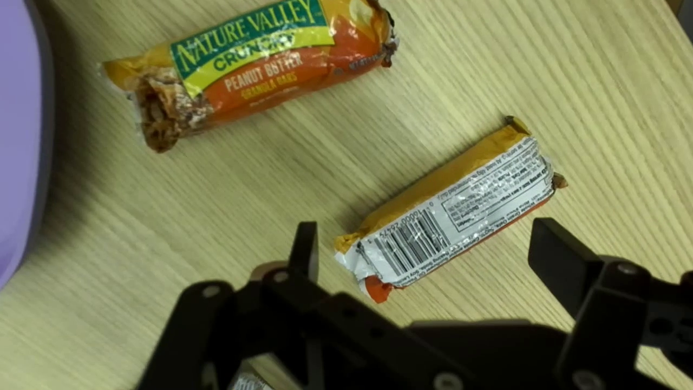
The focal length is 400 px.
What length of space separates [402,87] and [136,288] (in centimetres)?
18.1

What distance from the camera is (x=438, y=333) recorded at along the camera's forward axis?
90 mm

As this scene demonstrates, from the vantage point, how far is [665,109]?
223 mm

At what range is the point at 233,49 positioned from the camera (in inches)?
6.58

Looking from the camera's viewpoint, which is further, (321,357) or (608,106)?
(608,106)

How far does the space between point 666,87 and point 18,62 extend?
331 mm

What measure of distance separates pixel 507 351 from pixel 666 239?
0.742 feet

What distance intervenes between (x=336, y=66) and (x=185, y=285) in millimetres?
145

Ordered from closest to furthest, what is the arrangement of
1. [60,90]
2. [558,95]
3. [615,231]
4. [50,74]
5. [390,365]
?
[390,365] → [50,74] → [60,90] → [558,95] → [615,231]

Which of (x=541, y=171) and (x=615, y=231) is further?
(x=615, y=231)

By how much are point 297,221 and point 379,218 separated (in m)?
0.046

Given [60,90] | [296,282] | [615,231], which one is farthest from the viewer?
[615,231]

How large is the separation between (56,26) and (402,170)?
0.591 ft

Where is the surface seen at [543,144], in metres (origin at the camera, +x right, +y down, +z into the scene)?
(0.108, -0.026, 0.221)

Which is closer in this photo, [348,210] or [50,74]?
[50,74]

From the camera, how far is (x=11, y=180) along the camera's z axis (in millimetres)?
196

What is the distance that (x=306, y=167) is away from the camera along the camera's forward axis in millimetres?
211

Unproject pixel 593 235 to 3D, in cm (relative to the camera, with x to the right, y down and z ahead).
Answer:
(14.7, 2.7, 23.8)

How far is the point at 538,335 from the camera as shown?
0.090 meters

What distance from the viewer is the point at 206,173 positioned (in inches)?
8.11

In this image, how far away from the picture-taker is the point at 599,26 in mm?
208

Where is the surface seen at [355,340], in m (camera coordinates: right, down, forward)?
(0.001, 0.030, 0.080)

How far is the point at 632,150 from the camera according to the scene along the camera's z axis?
8.93 inches
